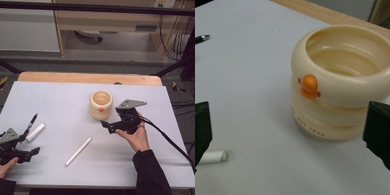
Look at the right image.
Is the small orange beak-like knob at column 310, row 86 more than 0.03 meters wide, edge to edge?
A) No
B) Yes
A)
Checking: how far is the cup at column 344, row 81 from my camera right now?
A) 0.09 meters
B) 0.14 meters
B)
